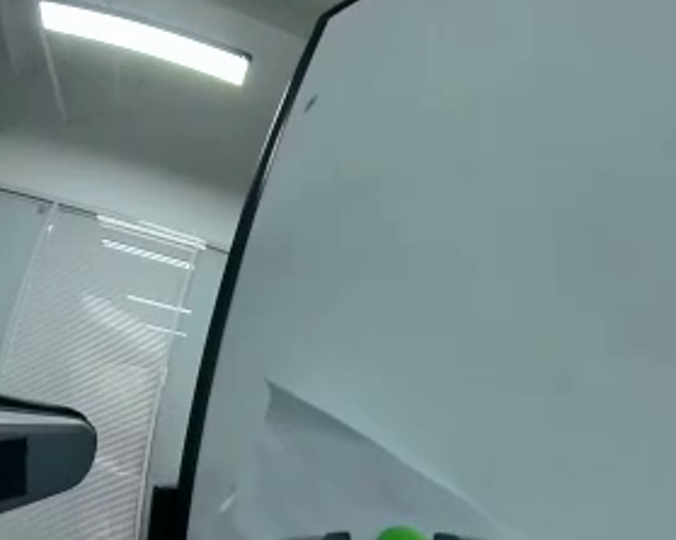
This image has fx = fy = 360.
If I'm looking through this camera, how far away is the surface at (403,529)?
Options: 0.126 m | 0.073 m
0.126 m
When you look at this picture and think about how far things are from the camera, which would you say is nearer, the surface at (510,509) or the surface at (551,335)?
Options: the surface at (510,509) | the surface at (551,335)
the surface at (510,509)
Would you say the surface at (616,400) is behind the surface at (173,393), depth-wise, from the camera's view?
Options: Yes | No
No
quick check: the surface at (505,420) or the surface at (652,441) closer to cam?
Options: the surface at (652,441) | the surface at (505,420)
the surface at (652,441)
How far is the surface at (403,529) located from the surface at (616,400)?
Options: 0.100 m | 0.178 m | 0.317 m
0.100 m
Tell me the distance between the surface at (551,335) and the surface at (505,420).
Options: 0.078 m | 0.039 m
0.039 m
